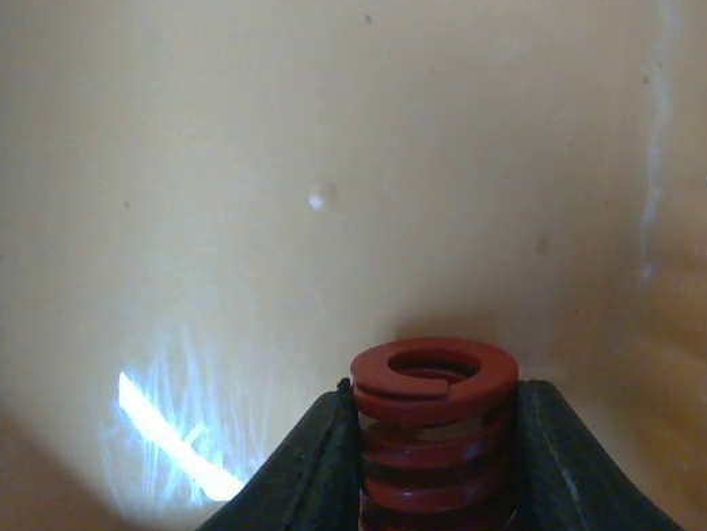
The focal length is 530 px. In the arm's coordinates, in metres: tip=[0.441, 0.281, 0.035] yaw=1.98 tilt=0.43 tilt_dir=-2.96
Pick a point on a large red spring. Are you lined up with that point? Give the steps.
Large red spring: at (433, 397)
Where the gripper would land: (424, 413)
Offset right in the picture ≈ 0.000 m
Offset up in the picture ≈ 0.010 m
Picture right, in the arm's axes = (cos(yaw), sin(yaw)) = (cos(1.98), sin(1.98)) = (-0.398, 0.917)
Picture up, in the arm's axes = (-sin(yaw), cos(yaw)) = (-0.917, -0.398)
Move = offset right × picture right + offset up × picture up = 0.000 × (-0.398, 0.917) + 0.010 × (-0.917, -0.398) = (-0.009, -0.004) m
Target = tip + move = (0.441, 0.281) + (-0.009, -0.004) = (0.432, 0.277) m
Length of the move = √((-0.009)² + (-0.004)²) = 0.010 m
Lined up (within 0.02 m)? 0.010 < 0.02, so yes
